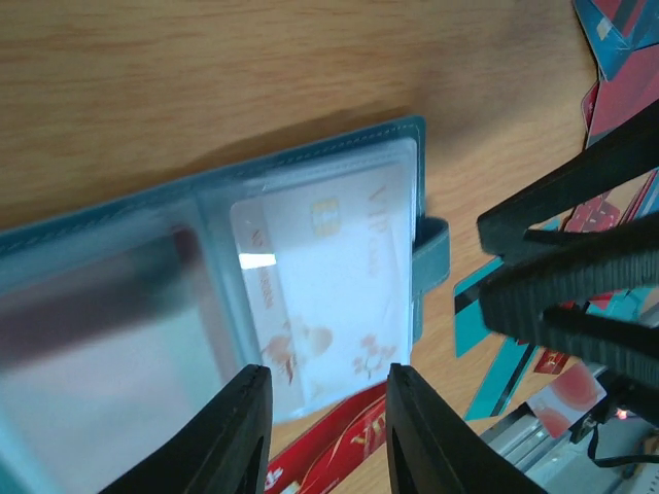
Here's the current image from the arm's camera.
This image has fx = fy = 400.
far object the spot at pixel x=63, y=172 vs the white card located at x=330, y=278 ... The white card located at x=330, y=278
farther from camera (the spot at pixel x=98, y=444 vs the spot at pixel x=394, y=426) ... The spot at pixel x=98, y=444
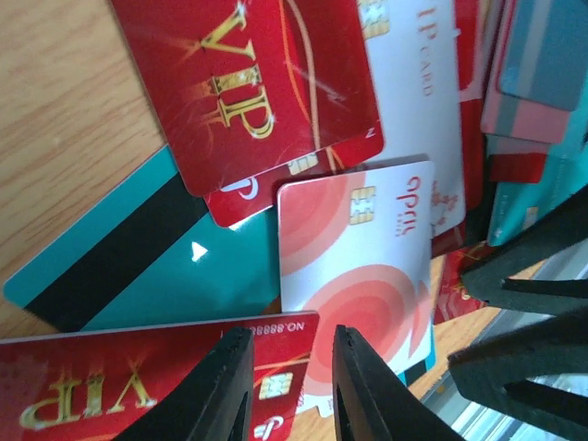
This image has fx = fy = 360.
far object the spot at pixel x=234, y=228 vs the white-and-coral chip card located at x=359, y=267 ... The white-and-coral chip card located at x=359, y=267
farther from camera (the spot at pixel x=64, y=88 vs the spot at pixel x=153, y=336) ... The spot at pixel x=153, y=336
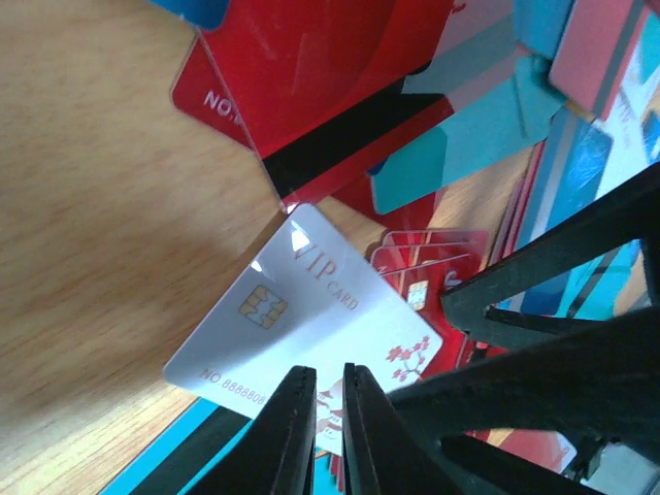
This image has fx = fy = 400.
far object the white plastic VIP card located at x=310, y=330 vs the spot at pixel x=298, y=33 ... The white plastic VIP card located at x=310, y=330
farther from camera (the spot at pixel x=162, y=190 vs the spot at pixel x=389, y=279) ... The spot at pixel x=389, y=279
